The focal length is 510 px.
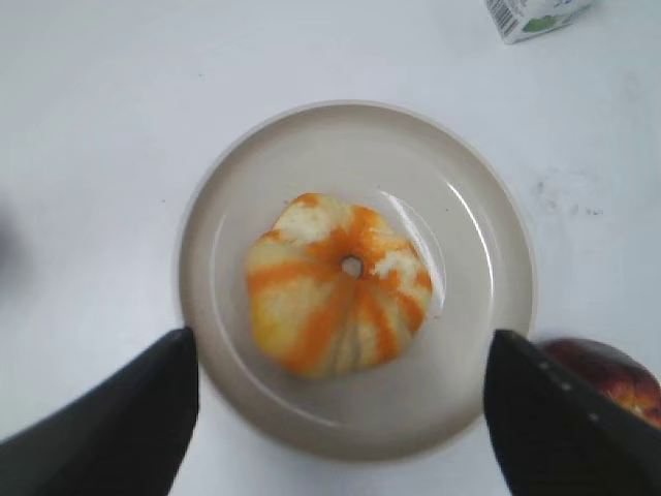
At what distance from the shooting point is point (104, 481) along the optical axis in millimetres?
76

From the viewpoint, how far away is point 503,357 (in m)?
0.108

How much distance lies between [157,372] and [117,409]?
14 millimetres

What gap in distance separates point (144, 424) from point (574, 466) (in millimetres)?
72

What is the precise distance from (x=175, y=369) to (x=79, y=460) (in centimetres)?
3.4

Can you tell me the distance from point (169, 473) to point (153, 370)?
2.5 centimetres

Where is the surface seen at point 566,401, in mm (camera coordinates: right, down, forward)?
(39, 28, 86)

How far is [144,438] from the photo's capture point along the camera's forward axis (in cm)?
9.1

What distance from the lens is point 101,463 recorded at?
0.075m

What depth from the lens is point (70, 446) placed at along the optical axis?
7.2cm

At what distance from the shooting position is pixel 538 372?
95 millimetres

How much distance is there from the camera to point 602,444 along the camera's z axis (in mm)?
74

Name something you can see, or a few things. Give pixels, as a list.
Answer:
- plate (485, 342)
- croissant (340, 284)

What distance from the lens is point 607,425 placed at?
0.078m

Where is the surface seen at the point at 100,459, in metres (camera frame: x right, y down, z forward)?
(-0.034, 0.033, 0.075)
